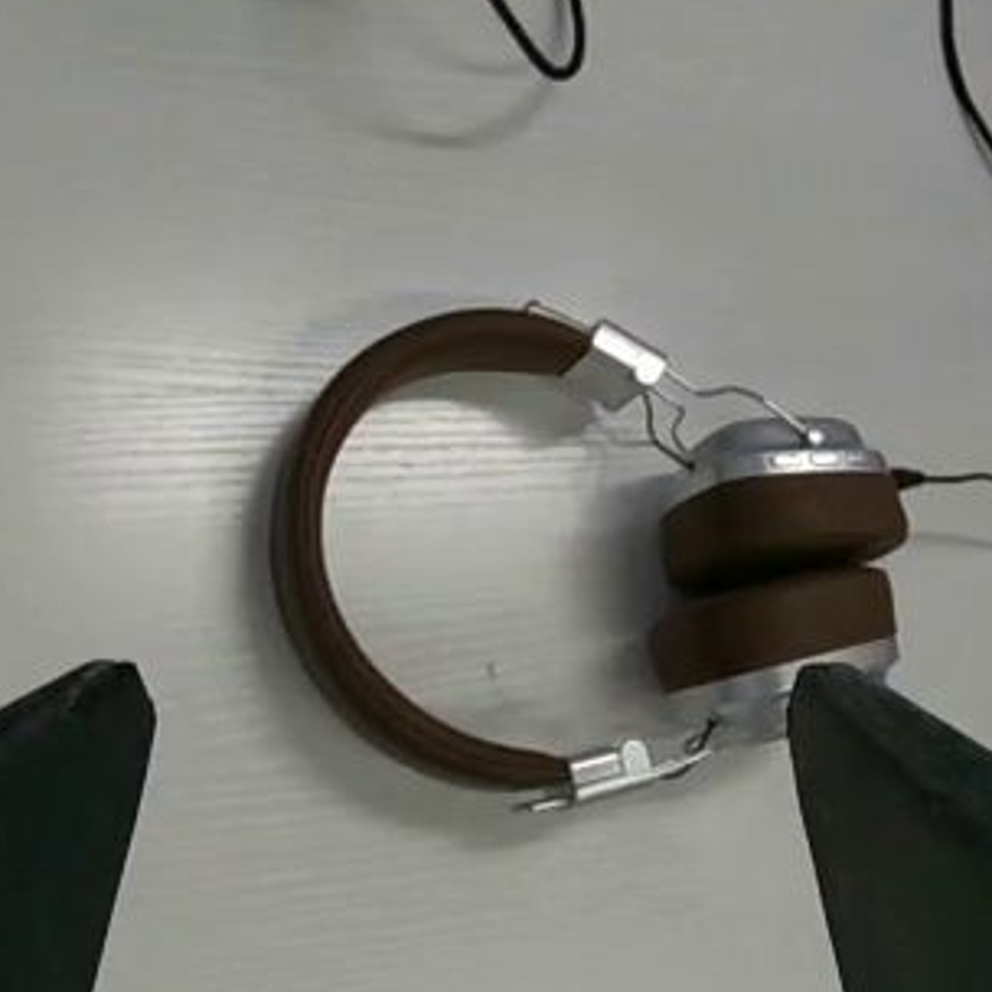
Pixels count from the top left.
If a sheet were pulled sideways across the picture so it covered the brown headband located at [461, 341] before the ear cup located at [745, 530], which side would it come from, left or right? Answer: Left
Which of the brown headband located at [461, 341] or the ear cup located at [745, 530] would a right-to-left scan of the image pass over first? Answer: The ear cup
